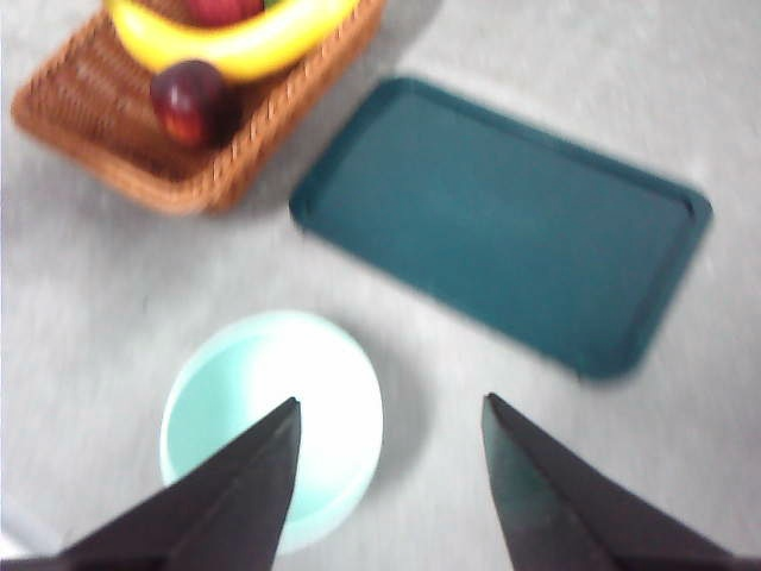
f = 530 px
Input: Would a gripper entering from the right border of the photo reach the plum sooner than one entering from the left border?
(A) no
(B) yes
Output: (A)
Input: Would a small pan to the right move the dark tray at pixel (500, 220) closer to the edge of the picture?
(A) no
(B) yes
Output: (A)
